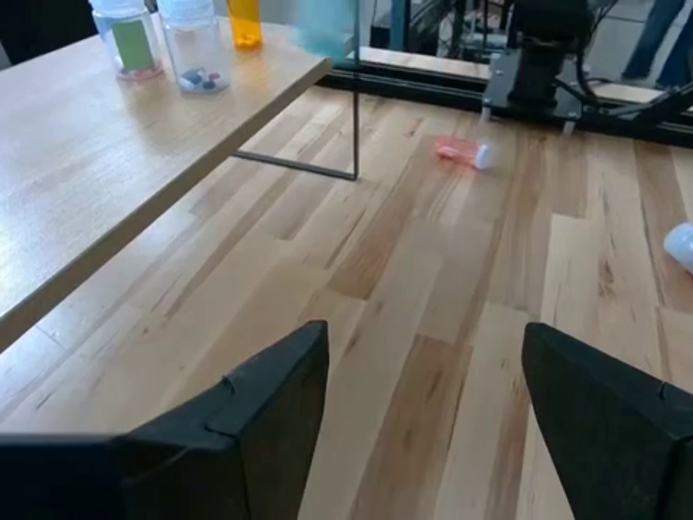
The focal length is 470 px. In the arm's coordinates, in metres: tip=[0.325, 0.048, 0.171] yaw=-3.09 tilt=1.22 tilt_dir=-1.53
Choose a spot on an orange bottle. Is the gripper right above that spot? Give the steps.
Orange bottle: at (243, 26)
Where the gripper would land: below the image
Gap right in the image ≈ -0.128 m
Gap up in the image ≈ 0.323 m
Image right, in the arm's axes = (cos(yaw), sin(yaw)) = (cos(-3.09), sin(-3.09)) = (-0.999, -0.052)
Image up, in the arm's axes = (-sin(yaw), cos(yaw)) = (0.052, -0.999)
Move = gap right × image right + gap up × image up = -0.128 × (-0.999, -0.052) + 0.323 × (0.052, -0.999) = (0.145, -0.316) m
Goal = tip + move = (0.325, 0.048) + (0.145, -0.316) = (0.470, -0.268) m
Length of the move = √(0.145² + (-0.316)²) = 0.348 m
Lined up (within 0.02 m)? 0.348 ≥ 0.02, so no
